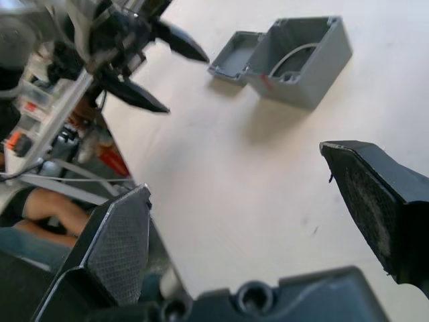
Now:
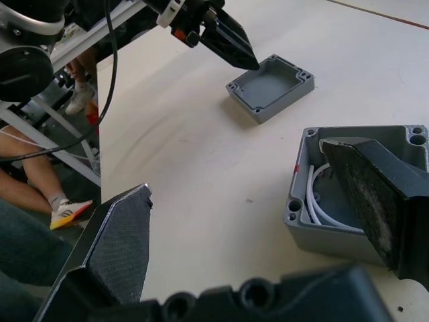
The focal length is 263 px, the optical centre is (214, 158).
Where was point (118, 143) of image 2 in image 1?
[137, 151]
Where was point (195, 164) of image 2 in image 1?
[204, 139]
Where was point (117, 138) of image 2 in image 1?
[134, 148]
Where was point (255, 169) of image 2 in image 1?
[252, 121]
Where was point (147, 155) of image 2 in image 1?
[163, 150]
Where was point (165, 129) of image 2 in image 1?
[170, 124]
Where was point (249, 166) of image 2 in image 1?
[246, 121]
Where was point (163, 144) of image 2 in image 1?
[173, 135]
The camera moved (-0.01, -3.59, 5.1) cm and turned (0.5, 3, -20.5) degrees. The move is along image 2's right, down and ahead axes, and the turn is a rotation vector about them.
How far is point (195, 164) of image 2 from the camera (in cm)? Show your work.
Same point in image 1: (204, 139)
Lens distortion: small
With the camera's turn undone = (204, 139) rotated by (-0.5, -3, 20.5) degrees = (197, 136)
Disparity in y = 136 - 164 = -28 px
Pixels from centre = 136 - 158 = -22 px
Depth = (focal length · move down - pixels from centre · move ahead) / disparity = (263 · (-3.59) - (-22) · 5.1) / (-28) = (-944.17 - (-112.2)) / (-28) = -831.97 / (-28) = 29.7 cm
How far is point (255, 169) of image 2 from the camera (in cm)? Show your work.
Same point in image 1: (252, 121)
Lens distortion: small
With the camera's turn undone = (252, 121) rotated by (-0.5, -3, 20.5) degrees = (248, 137)
Disparity in y = 137 - 169 = -32 px
Pixels from centre = 137 - 158 = -21 px
Depth = (focal length · move down - pixels from centre · move ahead) / disparity = (263 · (-3.59) - (-21) · 5.1) / (-32) = (-944.17 - (-107.1)) / (-32) = -837.07 / (-32) = 26.2 cm
